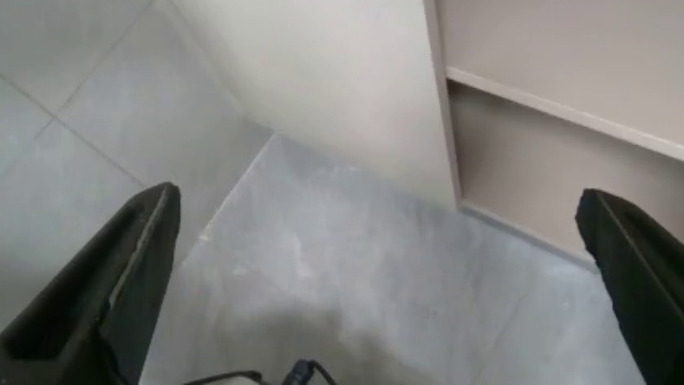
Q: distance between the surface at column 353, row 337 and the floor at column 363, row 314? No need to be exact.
Approx. 41 mm.
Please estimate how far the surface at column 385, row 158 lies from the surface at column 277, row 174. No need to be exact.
Approx. 363 mm.
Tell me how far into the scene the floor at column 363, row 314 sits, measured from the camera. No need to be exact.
Approx. 878 mm.
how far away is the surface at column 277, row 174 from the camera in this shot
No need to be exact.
Approx. 1028 mm.
